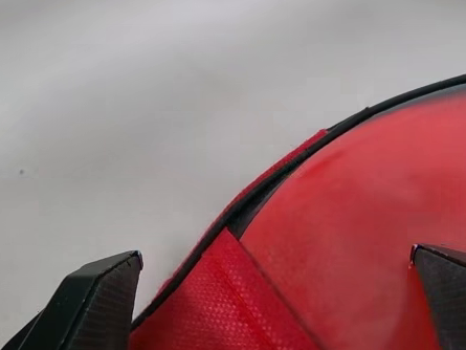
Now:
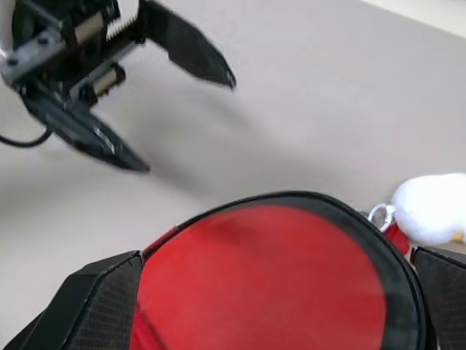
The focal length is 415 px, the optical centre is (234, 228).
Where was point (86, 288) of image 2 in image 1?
on the gripper
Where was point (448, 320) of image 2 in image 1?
on the gripper
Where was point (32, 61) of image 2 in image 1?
out of view
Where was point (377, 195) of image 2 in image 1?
out of view
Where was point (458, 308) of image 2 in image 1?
on the gripper
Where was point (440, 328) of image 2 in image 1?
on the gripper
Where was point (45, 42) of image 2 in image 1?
out of view
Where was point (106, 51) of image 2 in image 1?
out of view
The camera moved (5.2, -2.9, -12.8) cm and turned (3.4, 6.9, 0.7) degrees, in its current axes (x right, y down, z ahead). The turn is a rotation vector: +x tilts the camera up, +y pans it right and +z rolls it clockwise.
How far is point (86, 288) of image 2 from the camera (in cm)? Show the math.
Match in image 1: it moves with the camera, so can't triangulate
Depth by eye ≈ 7.4 cm
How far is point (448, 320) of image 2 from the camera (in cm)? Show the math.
Match in image 1: it moves with the camera, so can't triangulate
Depth by eye ≈ 8.8 cm
